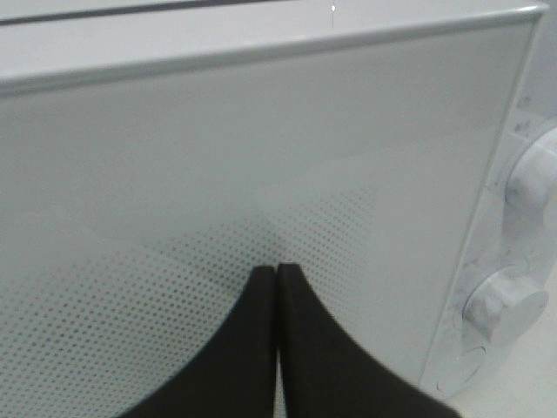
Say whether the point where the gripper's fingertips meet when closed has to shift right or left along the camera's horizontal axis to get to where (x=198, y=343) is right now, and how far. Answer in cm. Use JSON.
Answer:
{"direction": "left", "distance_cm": 2.4}

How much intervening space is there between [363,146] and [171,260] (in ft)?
0.207

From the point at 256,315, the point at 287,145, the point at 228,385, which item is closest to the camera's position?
the point at 228,385

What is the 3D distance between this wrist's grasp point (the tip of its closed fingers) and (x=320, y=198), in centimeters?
3.3

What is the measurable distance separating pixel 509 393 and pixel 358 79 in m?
0.297

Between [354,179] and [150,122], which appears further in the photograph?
[354,179]

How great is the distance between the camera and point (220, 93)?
0.100 metres

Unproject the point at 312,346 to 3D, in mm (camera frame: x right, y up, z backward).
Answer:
(6, -28, -78)

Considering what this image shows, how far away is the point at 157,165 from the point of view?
0.332 feet

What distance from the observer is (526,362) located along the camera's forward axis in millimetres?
326

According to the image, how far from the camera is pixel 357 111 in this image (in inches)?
4.65

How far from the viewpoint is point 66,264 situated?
103 millimetres

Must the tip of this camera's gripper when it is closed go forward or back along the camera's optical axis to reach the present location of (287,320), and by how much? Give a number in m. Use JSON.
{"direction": "back", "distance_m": 0.032}

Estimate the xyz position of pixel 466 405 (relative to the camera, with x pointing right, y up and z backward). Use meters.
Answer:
(0.130, -0.148, -0.298)

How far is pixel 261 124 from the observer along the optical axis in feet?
0.353

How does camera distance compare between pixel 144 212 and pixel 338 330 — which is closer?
pixel 338 330

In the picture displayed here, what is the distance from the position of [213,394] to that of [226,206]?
0.187 feet

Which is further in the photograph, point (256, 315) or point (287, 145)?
point (287, 145)

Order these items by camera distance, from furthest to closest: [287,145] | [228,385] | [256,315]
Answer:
[287,145] > [256,315] > [228,385]

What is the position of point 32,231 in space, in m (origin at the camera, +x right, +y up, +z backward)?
(-0.054, -0.009, -0.096)

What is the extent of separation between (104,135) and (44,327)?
0.174 ft

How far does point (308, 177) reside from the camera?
0.399 feet

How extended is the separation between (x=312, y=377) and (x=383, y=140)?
0.258 ft

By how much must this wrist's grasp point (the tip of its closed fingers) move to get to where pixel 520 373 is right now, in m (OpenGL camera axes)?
(0.180, -0.103, -0.199)

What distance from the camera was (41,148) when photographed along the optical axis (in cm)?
9.0

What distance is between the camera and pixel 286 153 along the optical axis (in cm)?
11.5

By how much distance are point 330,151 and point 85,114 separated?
63 mm
